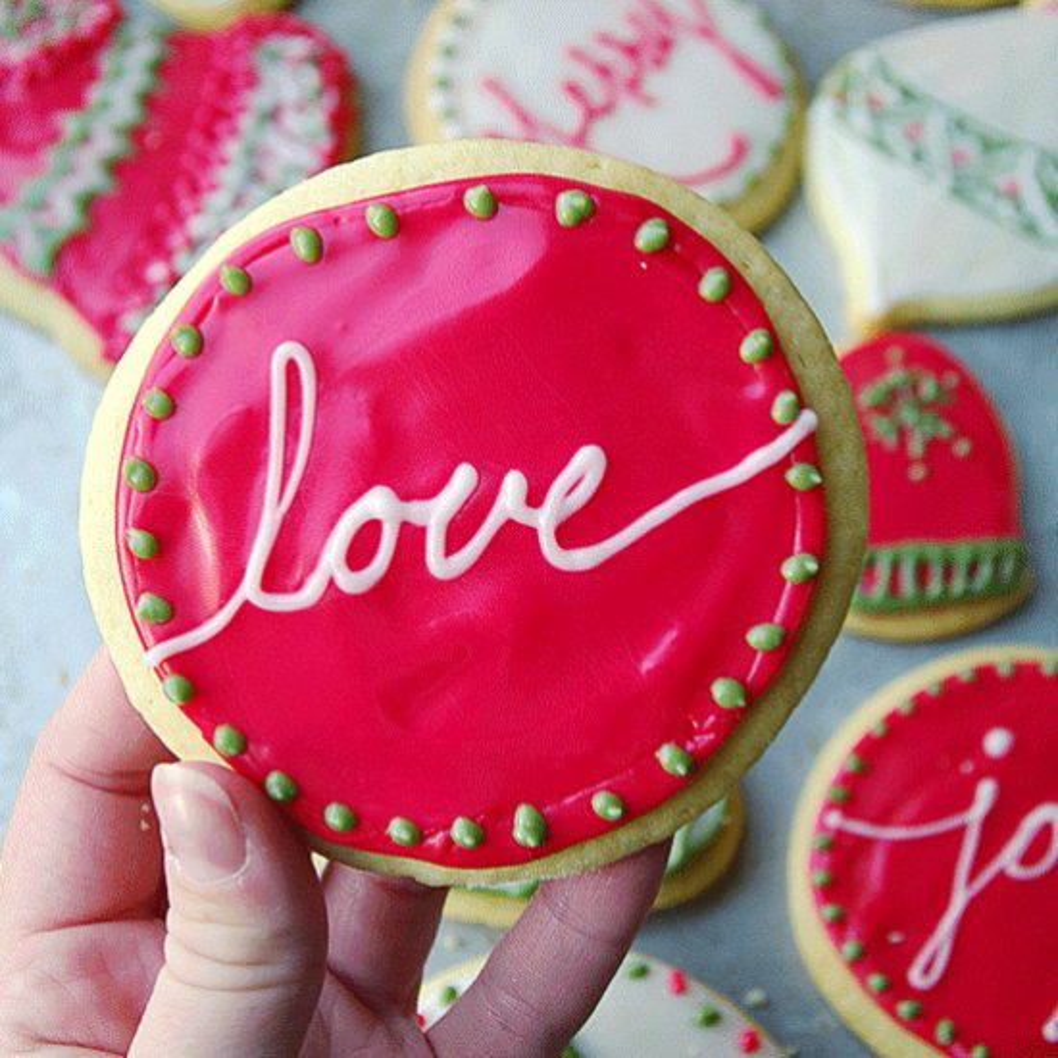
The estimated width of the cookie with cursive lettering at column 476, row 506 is 8.9 centimetres.
